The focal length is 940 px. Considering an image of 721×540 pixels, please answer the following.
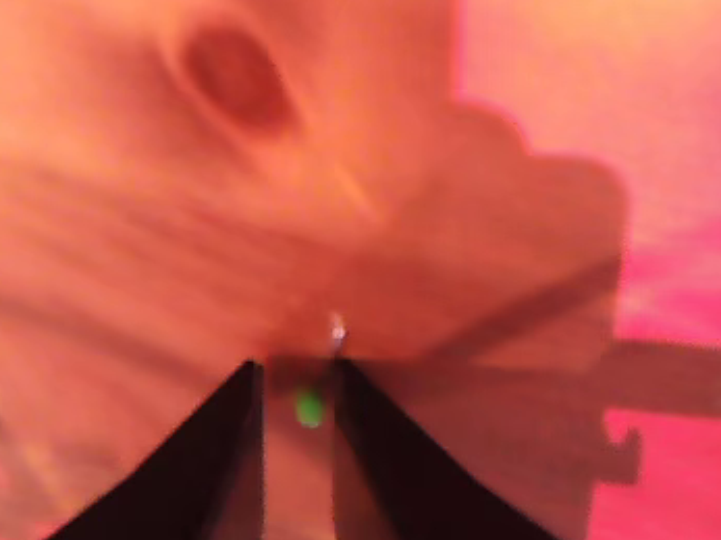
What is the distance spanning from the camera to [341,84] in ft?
0.379

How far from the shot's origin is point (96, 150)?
12.2cm

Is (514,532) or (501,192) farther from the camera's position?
(501,192)

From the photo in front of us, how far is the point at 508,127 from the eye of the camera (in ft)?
0.380

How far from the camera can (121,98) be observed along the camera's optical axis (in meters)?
0.119

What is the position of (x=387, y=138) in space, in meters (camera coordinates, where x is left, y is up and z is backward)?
(-0.003, 0.017, -0.118)

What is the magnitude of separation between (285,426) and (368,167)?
42mm

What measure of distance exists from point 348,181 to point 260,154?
0.039 feet

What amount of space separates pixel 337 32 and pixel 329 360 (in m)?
0.046

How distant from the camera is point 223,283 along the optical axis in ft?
0.423

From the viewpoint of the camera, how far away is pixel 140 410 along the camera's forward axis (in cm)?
13.9

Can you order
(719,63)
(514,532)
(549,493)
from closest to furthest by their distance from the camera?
1. (514,532)
2. (719,63)
3. (549,493)

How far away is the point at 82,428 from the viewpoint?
0.465ft

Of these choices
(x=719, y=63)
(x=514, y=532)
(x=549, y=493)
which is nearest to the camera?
(x=514, y=532)

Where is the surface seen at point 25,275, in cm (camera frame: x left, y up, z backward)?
(4.8, -0.1, -13.2)

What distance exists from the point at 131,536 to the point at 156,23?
0.204ft

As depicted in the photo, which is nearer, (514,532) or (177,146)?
(514,532)

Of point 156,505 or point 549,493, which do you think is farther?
point 549,493

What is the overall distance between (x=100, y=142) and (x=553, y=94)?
0.191ft

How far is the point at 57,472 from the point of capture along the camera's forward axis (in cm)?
14.5

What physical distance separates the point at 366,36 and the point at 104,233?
46mm

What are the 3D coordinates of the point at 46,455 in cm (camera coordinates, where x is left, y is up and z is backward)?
(4.8, -2.9, -14.5)

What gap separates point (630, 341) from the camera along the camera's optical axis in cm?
12.6
